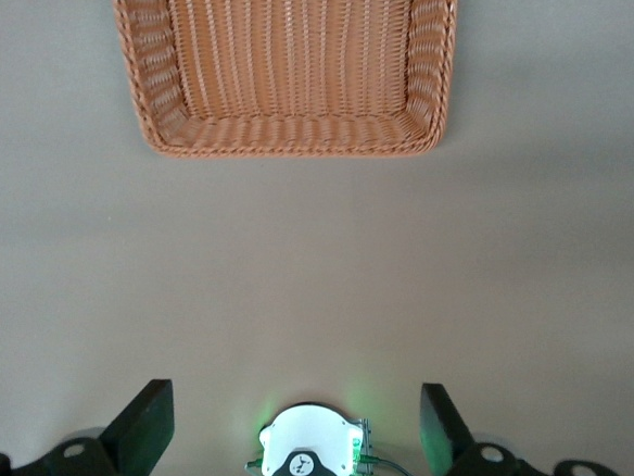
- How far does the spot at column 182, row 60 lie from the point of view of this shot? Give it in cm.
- 50.4 cm
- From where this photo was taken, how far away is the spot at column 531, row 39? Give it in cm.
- 47.5 cm
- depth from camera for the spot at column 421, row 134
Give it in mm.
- 478 mm
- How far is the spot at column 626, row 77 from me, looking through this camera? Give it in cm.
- 48.4 cm
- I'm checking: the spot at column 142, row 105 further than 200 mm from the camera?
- Yes
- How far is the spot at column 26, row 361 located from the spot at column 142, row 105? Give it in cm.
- 53.2 cm
